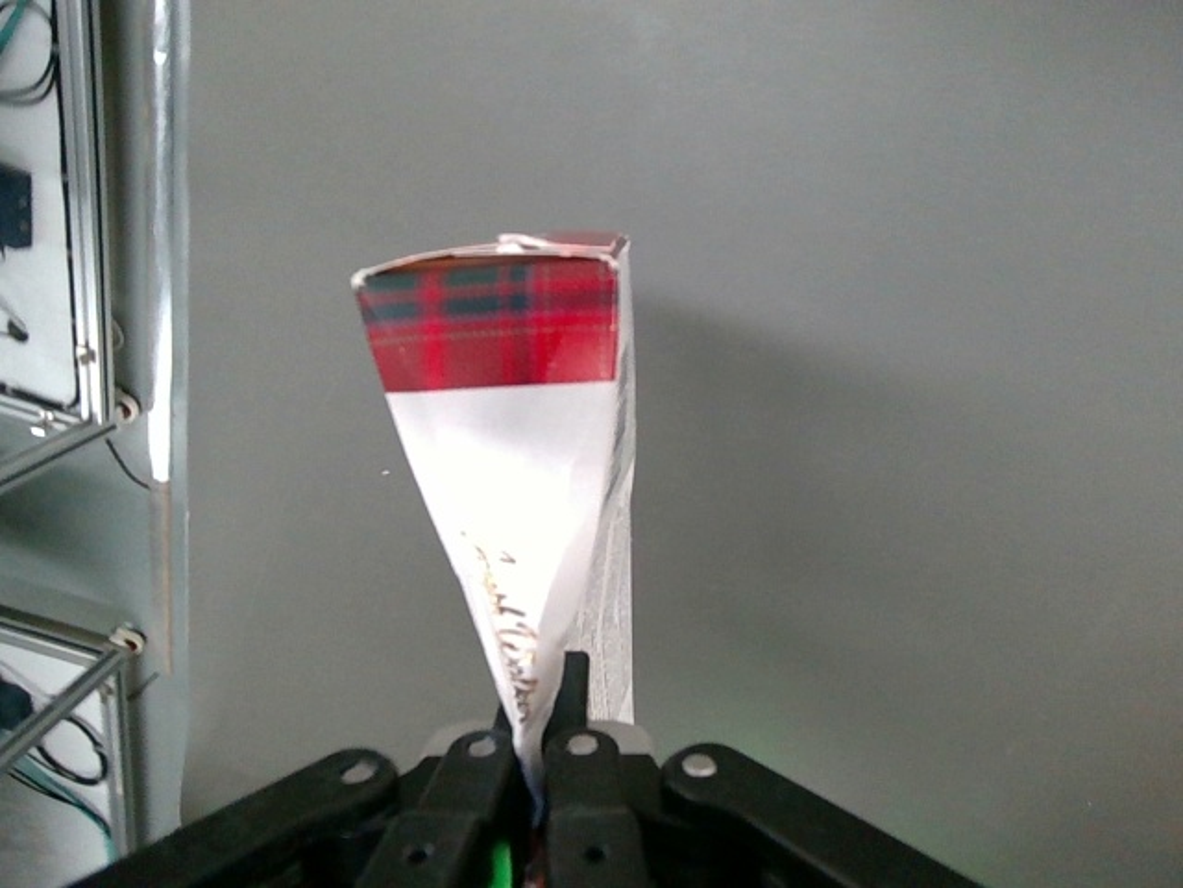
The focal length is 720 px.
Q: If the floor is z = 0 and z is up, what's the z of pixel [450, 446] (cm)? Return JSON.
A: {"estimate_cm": 40.2}
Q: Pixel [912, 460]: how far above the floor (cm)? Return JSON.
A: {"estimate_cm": 0.0}
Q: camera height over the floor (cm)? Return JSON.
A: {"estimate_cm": 51.3}
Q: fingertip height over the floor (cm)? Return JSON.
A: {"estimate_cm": 38.8}
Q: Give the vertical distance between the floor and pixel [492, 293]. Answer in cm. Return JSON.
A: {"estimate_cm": 39.4}
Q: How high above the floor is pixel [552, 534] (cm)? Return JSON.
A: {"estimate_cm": 40.4}
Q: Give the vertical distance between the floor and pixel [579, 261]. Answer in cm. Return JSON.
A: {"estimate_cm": 39.1}
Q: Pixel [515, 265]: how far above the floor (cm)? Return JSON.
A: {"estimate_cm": 39.3}
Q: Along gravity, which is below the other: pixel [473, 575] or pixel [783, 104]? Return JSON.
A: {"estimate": "pixel [783, 104]"}
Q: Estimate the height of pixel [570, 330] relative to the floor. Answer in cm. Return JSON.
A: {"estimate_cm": 39.4}
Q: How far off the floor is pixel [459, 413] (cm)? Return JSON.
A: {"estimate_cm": 40.1}
